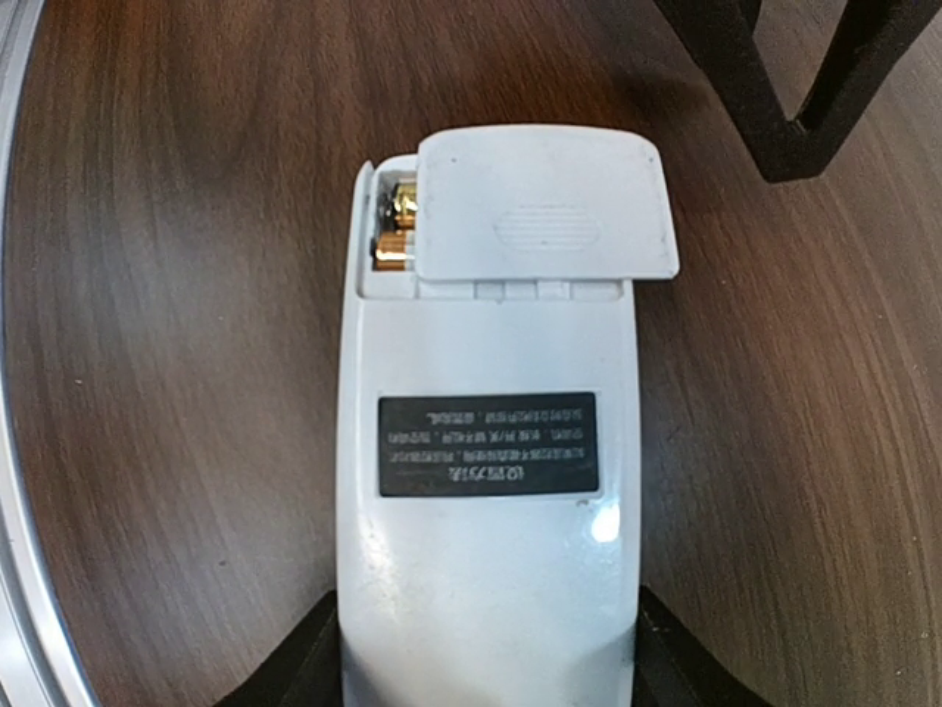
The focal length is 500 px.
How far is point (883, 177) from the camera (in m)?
0.133
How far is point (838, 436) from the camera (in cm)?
11.3
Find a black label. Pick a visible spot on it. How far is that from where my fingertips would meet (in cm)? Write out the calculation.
Where the fingertips would meet: pixel (486, 618), depth ≈ 9.2 cm
Black label: pixel (482, 445), depth ≈ 8.2 cm
Ahead = object depth − fingertip depth = 8.2 − 9.2 = -1.0 cm
Right of the fingertips ≈ -0.1 cm
Down from the fingertips ≈ -3.9 cm
Straight-line distance = √(ahead² + right² + down²) = √((-1.0)² + (-0.1)² + (-3.9)²) = 4.0 cm
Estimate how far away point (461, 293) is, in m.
0.088
